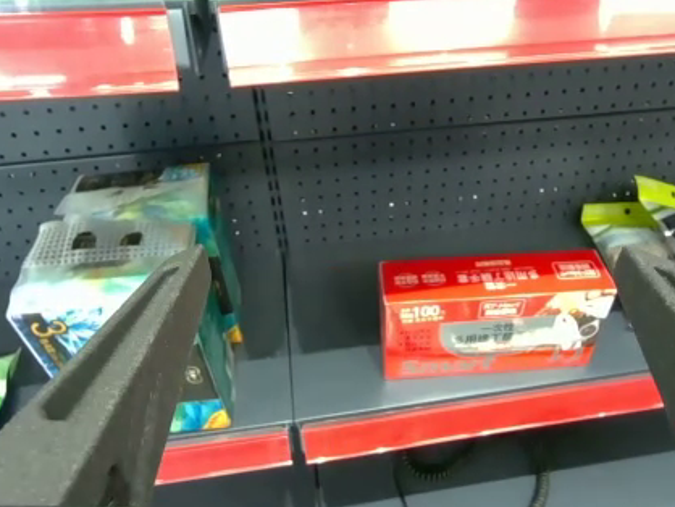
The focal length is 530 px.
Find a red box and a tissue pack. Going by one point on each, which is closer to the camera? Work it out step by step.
Red box: at (499, 314), depth ≈ 54.2 cm
Tissue pack: at (94, 257), depth ≈ 44.7 cm
Comparison: 44.7 < 54.2
Closer to the camera: tissue pack
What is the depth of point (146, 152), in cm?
64.3
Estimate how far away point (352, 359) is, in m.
0.63
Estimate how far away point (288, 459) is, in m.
0.57
